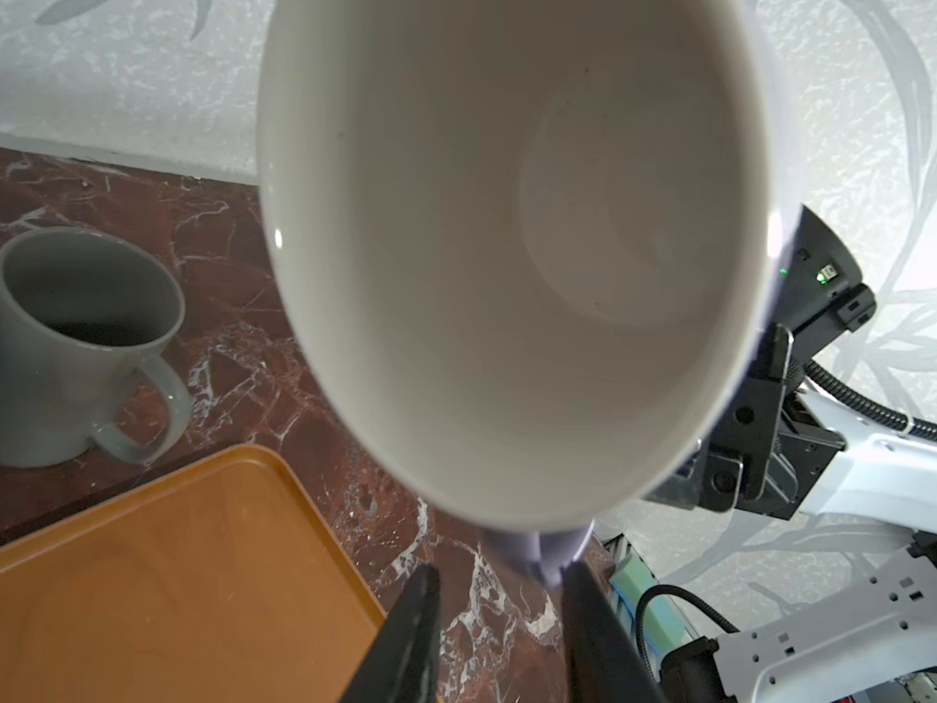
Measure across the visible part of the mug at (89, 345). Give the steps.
Real span ≈ 13.2 cm
Edge pixels: (51, 464), (123, 241)
Span in pixels = √((123 − 51)² + (464 − 241)²) = 234 px
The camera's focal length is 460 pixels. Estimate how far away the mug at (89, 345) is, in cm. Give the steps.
Depth = focal length × real span ÷ span in pixels = 460 × 13.2 ÷ 234 = 25.9 cm
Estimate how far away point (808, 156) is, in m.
0.62
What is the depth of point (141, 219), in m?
0.44
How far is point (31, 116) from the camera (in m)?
0.41
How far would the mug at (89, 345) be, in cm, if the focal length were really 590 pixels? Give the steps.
Depth = focal length × real span ÷ span in pixels = 590 × 13.2 ÷ 234 = 33.3 cm
